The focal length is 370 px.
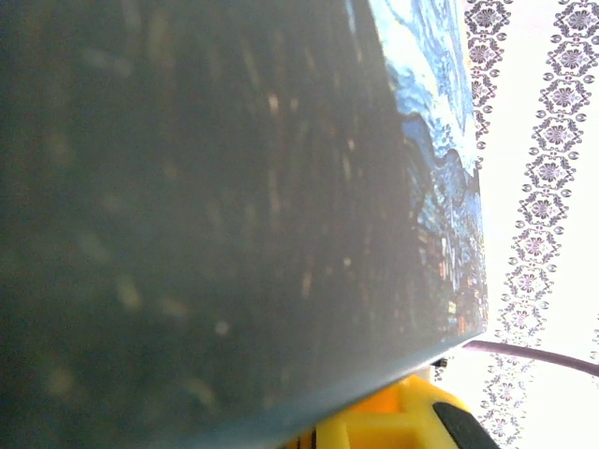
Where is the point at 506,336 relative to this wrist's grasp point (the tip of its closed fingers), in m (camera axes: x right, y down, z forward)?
(0.343, 0.141, 0.493)

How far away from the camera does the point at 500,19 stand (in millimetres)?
598

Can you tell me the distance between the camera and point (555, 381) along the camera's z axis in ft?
1.873

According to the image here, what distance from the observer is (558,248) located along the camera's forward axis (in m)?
0.571

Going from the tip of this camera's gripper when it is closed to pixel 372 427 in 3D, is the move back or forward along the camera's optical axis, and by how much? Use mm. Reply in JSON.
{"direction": "back", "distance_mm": 35}

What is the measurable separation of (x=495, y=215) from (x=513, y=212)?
0.027 metres

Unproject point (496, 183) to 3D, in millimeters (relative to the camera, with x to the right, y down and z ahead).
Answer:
(331, -71, 596)

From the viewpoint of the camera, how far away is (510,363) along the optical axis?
1.925ft

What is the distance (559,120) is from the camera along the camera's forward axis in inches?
22.61

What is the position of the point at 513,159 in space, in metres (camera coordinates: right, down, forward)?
(0.356, -0.110, 0.590)

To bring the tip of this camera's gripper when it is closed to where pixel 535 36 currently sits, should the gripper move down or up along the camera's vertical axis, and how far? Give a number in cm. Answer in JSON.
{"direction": "up", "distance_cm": 34.2}

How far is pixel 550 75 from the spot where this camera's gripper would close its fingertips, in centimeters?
69.1

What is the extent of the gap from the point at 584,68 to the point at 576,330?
1.336ft

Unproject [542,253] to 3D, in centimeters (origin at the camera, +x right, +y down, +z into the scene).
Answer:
(39.4, 4.0, 57.7)

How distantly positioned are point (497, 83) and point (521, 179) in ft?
0.531

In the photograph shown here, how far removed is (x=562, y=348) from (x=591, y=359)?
0.042 metres

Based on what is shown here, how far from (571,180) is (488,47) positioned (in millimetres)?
253

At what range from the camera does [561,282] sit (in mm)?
570

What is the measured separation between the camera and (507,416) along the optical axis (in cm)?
58.7

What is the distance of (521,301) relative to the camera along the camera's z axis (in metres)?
0.583

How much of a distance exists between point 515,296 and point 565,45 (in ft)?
1.330

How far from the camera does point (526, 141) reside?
0.586 metres
